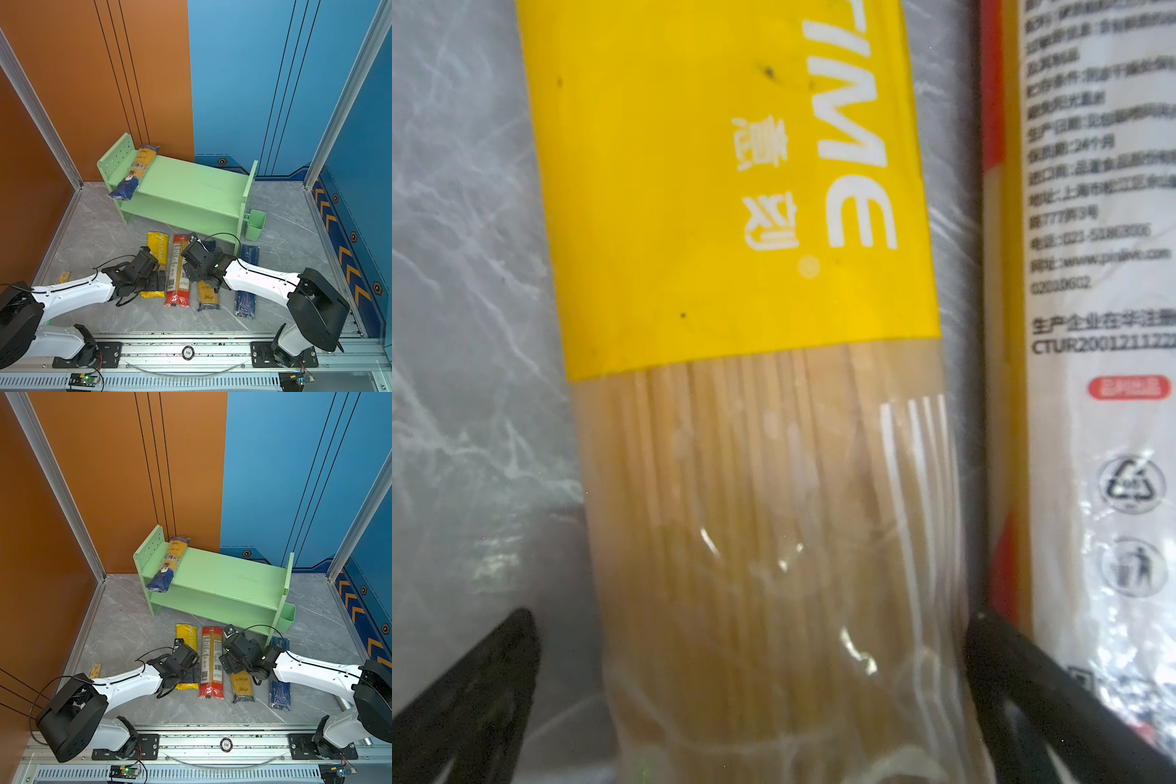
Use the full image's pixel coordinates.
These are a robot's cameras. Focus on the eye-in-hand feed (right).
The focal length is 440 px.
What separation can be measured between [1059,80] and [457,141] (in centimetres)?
13.0

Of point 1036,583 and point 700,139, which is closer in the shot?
point 700,139

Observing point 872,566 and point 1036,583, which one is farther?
point 1036,583

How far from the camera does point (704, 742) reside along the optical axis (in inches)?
2.93

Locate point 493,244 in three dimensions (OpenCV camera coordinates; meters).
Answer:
(-0.065, -0.031, 0.094)

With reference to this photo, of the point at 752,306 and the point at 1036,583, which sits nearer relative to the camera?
the point at 752,306

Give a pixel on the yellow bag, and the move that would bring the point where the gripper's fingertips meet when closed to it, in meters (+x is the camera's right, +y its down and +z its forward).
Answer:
[725,204], offset (-0.003, -0.079, -0.021)

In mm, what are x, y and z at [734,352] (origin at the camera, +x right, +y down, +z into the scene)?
(-9, -6, 74)

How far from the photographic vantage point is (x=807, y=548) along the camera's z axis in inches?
2.91

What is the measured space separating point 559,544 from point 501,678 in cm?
2.7

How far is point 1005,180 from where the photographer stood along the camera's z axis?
0.10m

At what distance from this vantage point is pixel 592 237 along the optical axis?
74 millimetres

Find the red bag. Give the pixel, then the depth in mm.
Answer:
(1119, 340), 92 mm

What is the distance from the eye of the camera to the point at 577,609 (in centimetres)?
9.8

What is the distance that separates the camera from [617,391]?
2.97 inches

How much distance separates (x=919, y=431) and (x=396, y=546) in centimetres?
11.1

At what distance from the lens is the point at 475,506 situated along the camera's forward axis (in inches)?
3.68

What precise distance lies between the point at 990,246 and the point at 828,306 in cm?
5.6

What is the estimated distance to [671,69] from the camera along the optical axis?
2.87 inches
